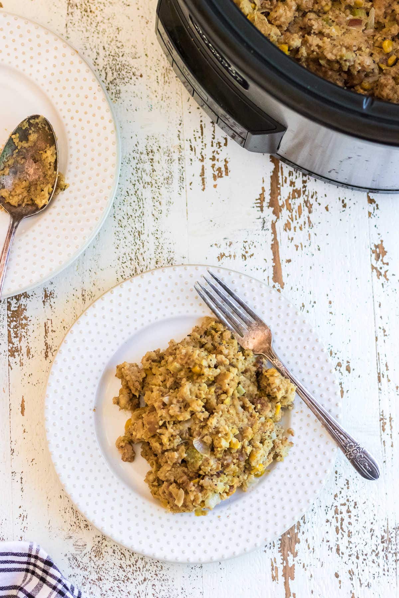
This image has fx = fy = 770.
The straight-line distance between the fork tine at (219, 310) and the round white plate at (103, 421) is 117 mm.
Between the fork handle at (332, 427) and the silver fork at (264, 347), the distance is 74 mm.
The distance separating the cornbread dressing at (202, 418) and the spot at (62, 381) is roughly 107 mm.
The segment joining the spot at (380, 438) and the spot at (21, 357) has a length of 275 mm.
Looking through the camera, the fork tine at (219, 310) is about 541 mm away.
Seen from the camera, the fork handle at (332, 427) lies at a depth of 538 mm.
